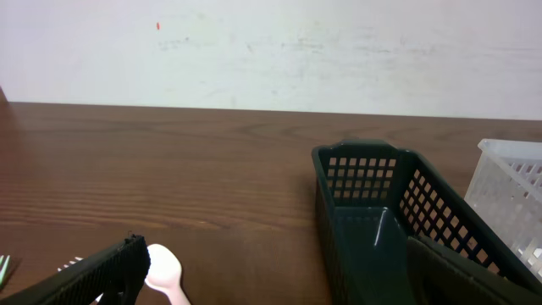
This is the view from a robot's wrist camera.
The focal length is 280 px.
lens-to-spot at pixel (x=423, y=124) distance ... 589 mm
Distance (the spot at pixel (x=423, y=124), the spot at pixel (x=454, y=126)) ... 68 mm
the spot at pixel (x=374, y=23) observed depth ... 537 mm
the spot at pixel (x=24, y=228) z-depth ... 303 mm
nearest pick (the spot at pixel (x=454, y=126), the spot at pixel (x=11, y=146)) ... the spot at pixel (x=11, y=146)
line length the spot at pixel (x=129, y=202) to the spot at pixel (x=24, y=228) ... 107 mm
